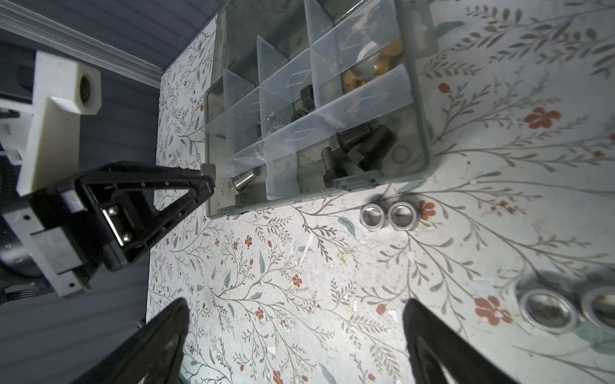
Question: Which sits closer to the camera, the point at (354,244) or the point at (284,153), in this frame?
Answer: The point at (354,244).

Question: depth from camera for the point at (227,127)
[cm]
Answer: 29.0 centimeters.

Question: Let me know how far beyond the point at (290,239) the point at (214,339) sits along the viewing direction. [cm]
Answer: 9.7 centimeters.

Question: Is the point at (357,216) or is the point at (184,329) the farther one from the camera?
Answer: The point at (357,216).

